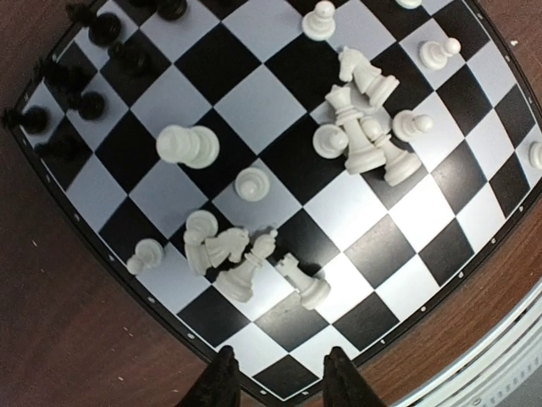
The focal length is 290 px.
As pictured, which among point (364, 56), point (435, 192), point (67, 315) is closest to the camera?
point (364, 56)

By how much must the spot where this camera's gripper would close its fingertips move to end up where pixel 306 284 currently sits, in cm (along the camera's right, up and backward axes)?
(1.2, 1.8, -4.3)

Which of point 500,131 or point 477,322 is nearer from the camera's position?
point 500,131

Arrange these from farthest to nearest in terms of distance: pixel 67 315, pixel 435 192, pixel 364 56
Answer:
1. pixel 67 315
2. pixel 435 192
3. pixel 364 56

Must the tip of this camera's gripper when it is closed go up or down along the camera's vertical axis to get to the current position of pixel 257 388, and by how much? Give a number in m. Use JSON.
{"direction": "down", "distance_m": 0.063}

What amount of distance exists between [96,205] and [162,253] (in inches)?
1.85

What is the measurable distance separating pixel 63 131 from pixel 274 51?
12.4cm

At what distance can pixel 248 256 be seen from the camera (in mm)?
134

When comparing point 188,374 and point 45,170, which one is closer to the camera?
point 45,170

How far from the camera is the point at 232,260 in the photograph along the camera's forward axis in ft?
0.449

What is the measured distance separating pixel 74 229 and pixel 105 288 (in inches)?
1.92

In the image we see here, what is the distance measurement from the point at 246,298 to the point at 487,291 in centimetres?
18.0

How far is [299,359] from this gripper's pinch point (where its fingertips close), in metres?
0.075

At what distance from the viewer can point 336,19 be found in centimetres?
11.8

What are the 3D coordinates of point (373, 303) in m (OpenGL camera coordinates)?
(0.054, -0.052, -0.151)

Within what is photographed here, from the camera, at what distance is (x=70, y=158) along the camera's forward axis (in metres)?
0.129

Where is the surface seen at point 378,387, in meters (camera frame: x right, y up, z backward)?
(0.079, -0.139, -0.187)

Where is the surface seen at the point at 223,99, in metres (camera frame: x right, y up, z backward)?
(-0.026, 0.053, -0.126)

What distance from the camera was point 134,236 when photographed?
5.49 inches

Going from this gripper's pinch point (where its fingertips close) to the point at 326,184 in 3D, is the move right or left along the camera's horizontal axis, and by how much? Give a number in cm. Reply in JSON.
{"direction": "right", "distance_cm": 2.2}

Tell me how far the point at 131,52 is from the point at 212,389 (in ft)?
0.467

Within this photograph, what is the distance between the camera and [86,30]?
11.4cm

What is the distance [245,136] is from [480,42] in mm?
151

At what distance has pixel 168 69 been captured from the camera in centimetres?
12.2

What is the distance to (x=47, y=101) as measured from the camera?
0.121 metres

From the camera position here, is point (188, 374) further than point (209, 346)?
Yes

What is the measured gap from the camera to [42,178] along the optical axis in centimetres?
13.2
